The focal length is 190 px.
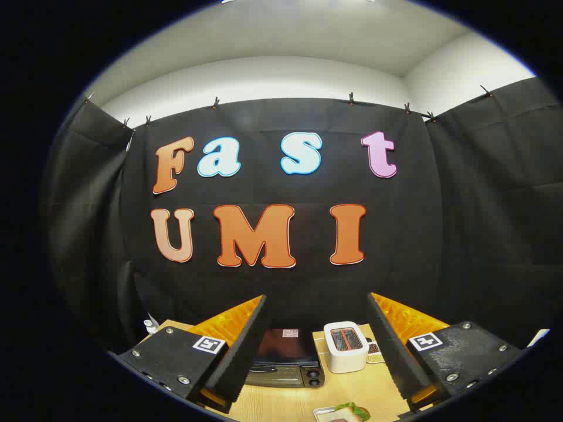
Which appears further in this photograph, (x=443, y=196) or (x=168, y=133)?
(x=168, y=133)

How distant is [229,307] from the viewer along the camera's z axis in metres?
0.773

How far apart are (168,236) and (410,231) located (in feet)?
3.853

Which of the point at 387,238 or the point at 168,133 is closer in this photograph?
the point at 387,238

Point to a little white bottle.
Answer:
(151, 326)

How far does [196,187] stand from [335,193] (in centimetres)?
64.2

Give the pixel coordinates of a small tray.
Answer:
[321,411]

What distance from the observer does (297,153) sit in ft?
2.712

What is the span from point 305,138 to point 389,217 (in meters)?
0.568

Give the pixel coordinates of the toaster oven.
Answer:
(286, 360)

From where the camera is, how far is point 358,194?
78.1cm

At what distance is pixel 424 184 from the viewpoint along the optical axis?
0.753 m

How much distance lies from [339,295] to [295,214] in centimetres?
45.0

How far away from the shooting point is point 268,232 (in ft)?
2.579

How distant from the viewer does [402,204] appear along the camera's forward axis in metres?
0.757

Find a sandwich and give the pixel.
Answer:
[352,412]

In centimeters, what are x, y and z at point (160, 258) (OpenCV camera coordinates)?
(-66.2, 27.4, 84.9)

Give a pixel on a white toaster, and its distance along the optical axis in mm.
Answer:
(346, 346), 403 mm

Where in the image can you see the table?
(356, 390)

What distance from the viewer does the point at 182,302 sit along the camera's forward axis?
0.814 metres

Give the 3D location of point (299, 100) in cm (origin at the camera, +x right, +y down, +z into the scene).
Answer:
(6.5, -68.7, 87.7)

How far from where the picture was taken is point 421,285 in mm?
690
